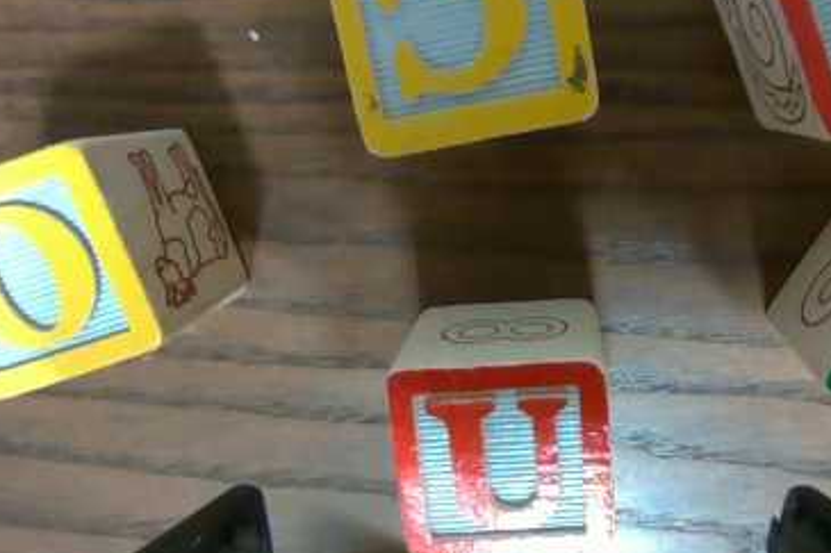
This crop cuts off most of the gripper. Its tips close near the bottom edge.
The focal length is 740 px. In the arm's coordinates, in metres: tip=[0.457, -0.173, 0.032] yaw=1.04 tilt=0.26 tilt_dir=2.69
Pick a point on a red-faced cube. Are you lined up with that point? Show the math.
Red-faced cube: pixel (497, 378)
Going straight down, the gripper lands at: (510, 500)
Gap right in the image ≈ -0.002 m
Gap up in the image ≈ 0.017 m
Image right, in the arm's axes = (cos(yaw), sin(yaw)) = (cos(1.04), sin(1.04)) = (0.506, 0.862)
Image up, in the arm's axes = (-sin(yaw), cos(yaw)) = (-0.862, 0.506)
Move = gap right · image right + gap up · image up = -0.002 · (0.506, 0.862) + 0.017 · (-0.862, 0.506) = (-0.016, 0.007) m
Goal = tip + move = (0.457, -0.173) + (-0.016, 0.007) = (0.441, -0.166) m
Length of the move = √((-0.016)² + 0.007²) = 0.017 m
Lined up (within 0.02 m)? 0.017 < 0.02, so yes
